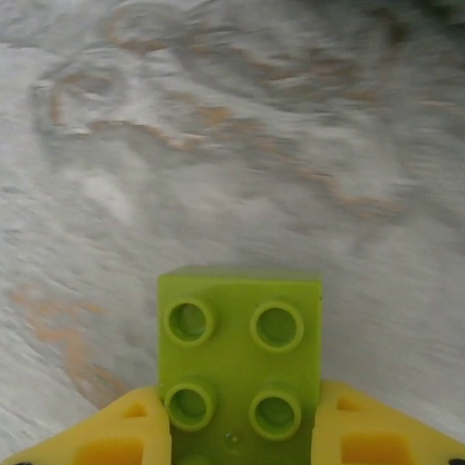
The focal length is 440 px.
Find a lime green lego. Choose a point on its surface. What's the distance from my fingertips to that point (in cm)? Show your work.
Where the fingertips would meet: at (238, 413), depth ~ 9.3 cm
Lime green lego: at (240, 330), depth ~ 8.1 cm
Ahead = object depth - fingertip depth = 8.1 - 9.3 = -1.2 cm
Right of the fingertips ~ 0.0 cm
Down from the fingertips ~ -2.0 cm
Total distance = sqrt(ahead**2 + right**2 + down**2) = sqrt((-1.2)**2 + 0.0**2 + (-2.0)**2) = 2.3 cm
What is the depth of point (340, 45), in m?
0.112
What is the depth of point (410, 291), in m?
0.110
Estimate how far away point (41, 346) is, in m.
0.121
